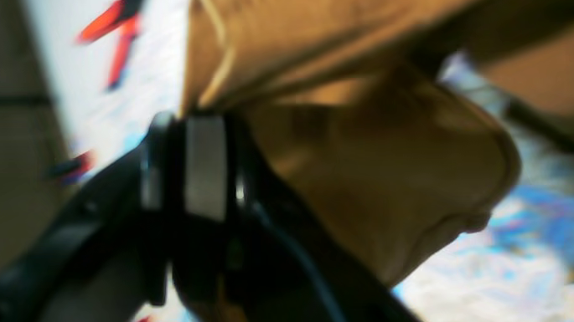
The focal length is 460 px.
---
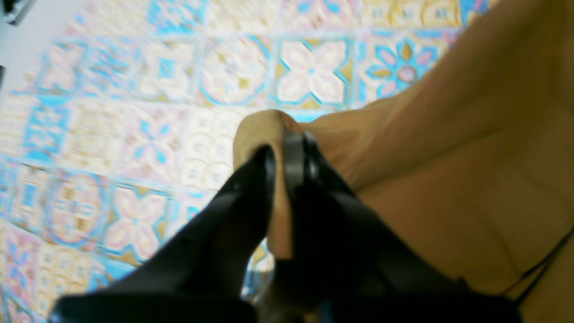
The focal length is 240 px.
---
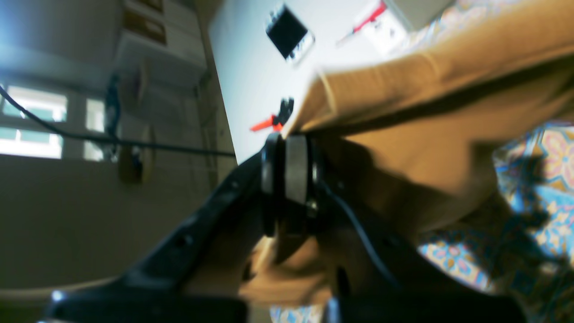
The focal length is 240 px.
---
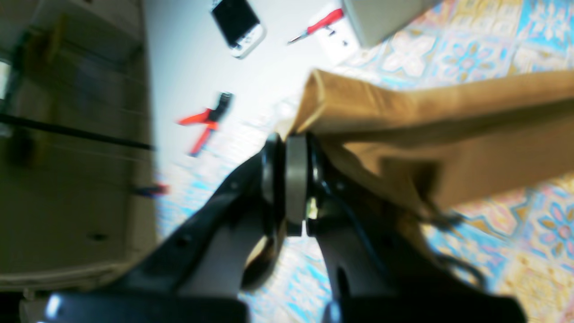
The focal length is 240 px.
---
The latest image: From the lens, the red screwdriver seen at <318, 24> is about 47.6 cm away.
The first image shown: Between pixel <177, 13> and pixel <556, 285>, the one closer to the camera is pixel <556, 285>.
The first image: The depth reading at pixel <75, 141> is 80.1 cm.
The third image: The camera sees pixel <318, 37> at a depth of 69.2 cm.
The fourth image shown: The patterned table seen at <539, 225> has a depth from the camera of 27.8 cm.
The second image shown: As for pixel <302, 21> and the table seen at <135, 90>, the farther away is the table seen at <135, 90>.
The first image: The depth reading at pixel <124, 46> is 67.7 cm.
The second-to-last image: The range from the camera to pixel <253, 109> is 92.5 cm.
